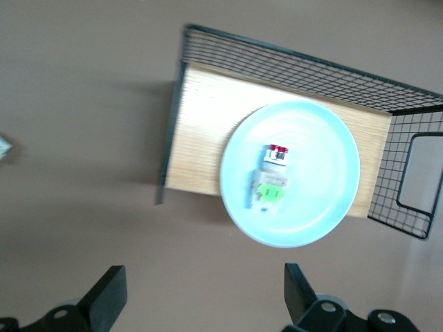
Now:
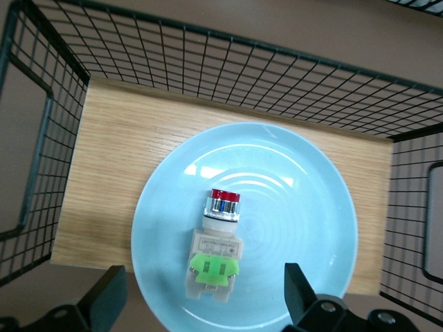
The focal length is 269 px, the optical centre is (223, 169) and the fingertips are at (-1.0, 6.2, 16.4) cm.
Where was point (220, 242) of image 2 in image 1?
[276, 178]
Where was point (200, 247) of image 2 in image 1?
[264, 180]
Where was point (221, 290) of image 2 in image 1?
[273, 206]
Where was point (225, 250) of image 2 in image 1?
[279, 182]
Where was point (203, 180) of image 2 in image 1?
[263, 138]
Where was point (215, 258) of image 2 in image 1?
[273, 187]
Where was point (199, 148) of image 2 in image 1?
[263, 116]
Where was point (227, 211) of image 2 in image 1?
[280, 158]
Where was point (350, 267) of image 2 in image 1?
[351, 199]
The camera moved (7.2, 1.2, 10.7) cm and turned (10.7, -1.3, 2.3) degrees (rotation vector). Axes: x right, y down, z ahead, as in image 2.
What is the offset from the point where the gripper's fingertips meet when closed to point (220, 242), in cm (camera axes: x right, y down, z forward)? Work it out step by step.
Same point in image 1: (276, 178)
Lens distortion: small
Corrected for the turn = (276, 178) rotated by (-10.7, 1.3, -2.3) degrees = (285, 227)
Disparity in x = 285 - 220 = 65 px
Pixels from centre = 285 - 223 = 62 px
Depth = (focal length · move right - pixels from centre · move ahead) / disparity = (269 · 7.2 - 62 · 10.7) / 65 = (1936.8 - 663.4) / 65 = 1273.4 / 65 = 19.6 cm
Right of the camera = (x - centre x) · depth / focal length = (220 - 223) · 19.6 / 269 = -0.2 cm
Down from the camera = (y - centre y) · depth / focal length = (242 - 169) · 19.6 / 269 = 5.3 cm
From the fingertips = (right, down, depth) - fingertips = (-0.2, 5.3, 19.6) - (-1.0, 6.2, 16.4) = (0.8, -0.9, 3.2) cm
If I closed now, would that point be between the fingertips? no
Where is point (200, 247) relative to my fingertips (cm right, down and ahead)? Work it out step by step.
Same point in image 1: (264, 180)
Lens distortion: small
Corrected for the turn = (264, 180) rotated by (-10.7, 1.3, -2.3) degrees = (273, 230)
Disparity in x = 273 - 200 = 73 px
Pixels from centre = 273 - 223 = 50 px
Depth = (focal length · move right - pixels from centre · move ahead) / disparity = (269 · 7.2 - 50 · 10.7) / 73 = (1936.8 - 535) / 73 = 1401.8 / 73 = 19.2 cm
Right of the camera = (x - centre x) · depth / focal length = (200 - 223) · 19.2 / 269 = -1.6 cm
Down from the camera = (y - centre y) · depth / focal length = (247 - 169) · 19.2 / 269 = 5.6 cm
From the fingertips = (right, down, depth) - fingertips = (-1.6, 5.6, 19.2) - (-1.0, 6.2, 16.4) = (-0.6, -0.6, 2.8) cm
If I closed now, would that point be between the fingertips? no
